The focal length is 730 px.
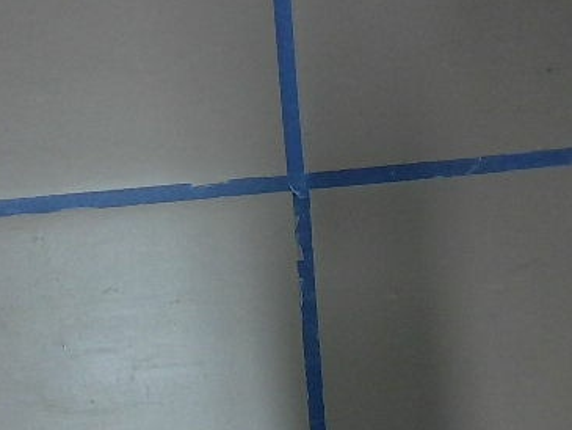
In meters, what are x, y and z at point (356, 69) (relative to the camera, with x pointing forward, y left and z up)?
(0.430, -0.040, 0.083)

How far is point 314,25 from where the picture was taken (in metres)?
0.426

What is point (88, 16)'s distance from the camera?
0.417 m

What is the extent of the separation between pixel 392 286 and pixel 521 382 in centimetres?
10.1

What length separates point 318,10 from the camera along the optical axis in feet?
1.396

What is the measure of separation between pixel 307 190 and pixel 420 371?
5.15 inches

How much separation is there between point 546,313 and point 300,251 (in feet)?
0.505

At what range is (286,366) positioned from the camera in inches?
17.36

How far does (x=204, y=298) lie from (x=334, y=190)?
10.1cm

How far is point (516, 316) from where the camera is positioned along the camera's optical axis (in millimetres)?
447

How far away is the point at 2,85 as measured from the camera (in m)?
0.417

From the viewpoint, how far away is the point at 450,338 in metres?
0.446

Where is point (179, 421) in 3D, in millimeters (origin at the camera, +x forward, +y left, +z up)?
(440, 66, -128)

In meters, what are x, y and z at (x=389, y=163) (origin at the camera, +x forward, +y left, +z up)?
(0.435, -0.060, 0.029)

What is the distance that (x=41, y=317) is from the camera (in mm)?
429

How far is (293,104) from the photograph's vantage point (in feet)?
1.407

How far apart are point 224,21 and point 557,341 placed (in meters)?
0.275

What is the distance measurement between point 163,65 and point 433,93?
0.513 feet
